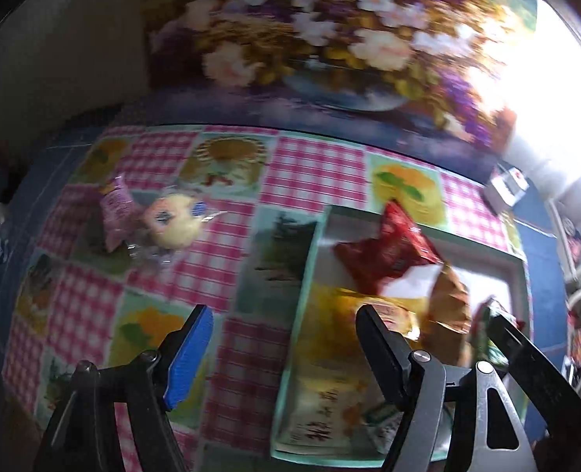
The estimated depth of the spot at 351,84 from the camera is 264 millimeters.
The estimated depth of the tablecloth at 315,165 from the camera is 297 millimeters.
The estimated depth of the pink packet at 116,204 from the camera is 222 millimeters.
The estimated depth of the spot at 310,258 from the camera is 203 millimeters.
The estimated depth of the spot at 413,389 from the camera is 58 millimeters.
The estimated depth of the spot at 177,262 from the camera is 229 millimeters.
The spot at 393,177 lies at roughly 294 millimeters from the camera.
